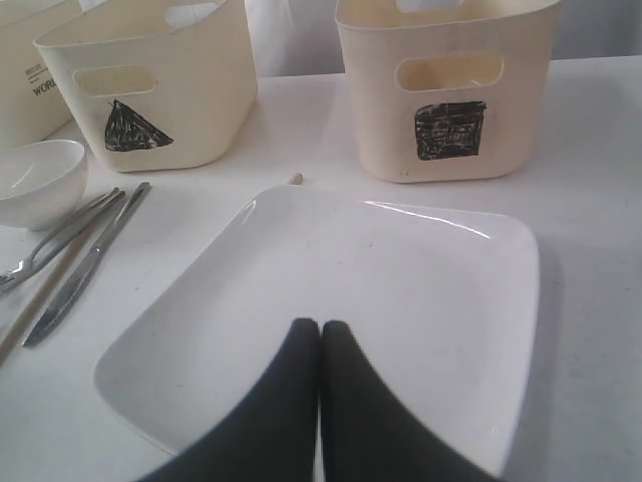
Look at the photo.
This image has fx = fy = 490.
[request] do i go right to grab the large white plate seen at (402, 291)?
[reply] yes
[request] how far ahead of the gripper tips is the large white plate seen at (402, 291) along its axis
Give it in centimeters.
[reply] 19.8 cm
